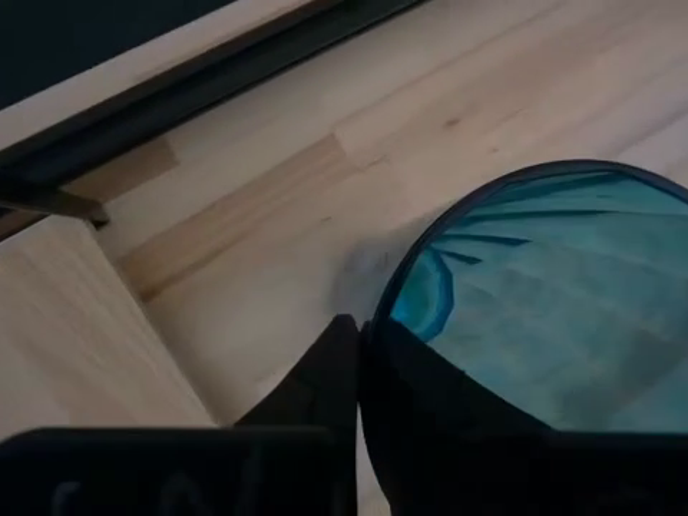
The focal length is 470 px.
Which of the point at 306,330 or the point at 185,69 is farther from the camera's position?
the point at 306,330

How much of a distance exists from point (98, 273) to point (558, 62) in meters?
0.277

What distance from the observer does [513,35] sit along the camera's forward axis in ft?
0.900

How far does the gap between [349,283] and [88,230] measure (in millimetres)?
130

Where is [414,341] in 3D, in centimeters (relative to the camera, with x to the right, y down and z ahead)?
(1.4, 1.6, 9.0)

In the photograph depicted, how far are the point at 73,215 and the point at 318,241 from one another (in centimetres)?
11.8

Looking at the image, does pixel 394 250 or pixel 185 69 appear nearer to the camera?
pixel 185 69

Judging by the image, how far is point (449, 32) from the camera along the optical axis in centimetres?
26.4

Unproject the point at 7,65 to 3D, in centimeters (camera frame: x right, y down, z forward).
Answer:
(-15.9, -9.1, 21.1)

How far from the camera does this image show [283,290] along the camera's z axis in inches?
9.62

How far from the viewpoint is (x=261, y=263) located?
0.241 metres

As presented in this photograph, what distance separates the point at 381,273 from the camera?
259 mm

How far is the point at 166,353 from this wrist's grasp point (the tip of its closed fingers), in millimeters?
114

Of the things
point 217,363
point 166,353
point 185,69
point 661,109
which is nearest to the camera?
point 166,353

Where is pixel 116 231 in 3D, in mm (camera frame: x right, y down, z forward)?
(-111, -13, 222)

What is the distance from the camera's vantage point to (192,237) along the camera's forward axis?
231 mm

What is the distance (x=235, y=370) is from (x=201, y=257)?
61 mm

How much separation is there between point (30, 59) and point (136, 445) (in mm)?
250

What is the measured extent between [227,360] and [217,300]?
3.2 centimetres

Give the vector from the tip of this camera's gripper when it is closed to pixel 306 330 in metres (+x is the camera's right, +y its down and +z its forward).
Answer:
(-0.026, 0.019, 0.139)

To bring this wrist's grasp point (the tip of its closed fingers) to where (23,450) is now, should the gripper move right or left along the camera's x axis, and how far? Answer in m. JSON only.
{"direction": "left", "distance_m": 0.029}

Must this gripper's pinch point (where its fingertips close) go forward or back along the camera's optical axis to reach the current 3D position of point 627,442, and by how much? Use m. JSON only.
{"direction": "back", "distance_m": 0.074}

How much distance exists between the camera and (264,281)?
242 millimetres

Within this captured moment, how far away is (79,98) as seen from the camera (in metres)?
0.205

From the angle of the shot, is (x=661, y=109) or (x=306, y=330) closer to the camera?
(x=306, y=330)

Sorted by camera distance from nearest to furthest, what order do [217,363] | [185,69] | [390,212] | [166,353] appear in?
[166,353] < [185,69] < [217,363] < [390,212]

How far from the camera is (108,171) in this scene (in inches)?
8.68
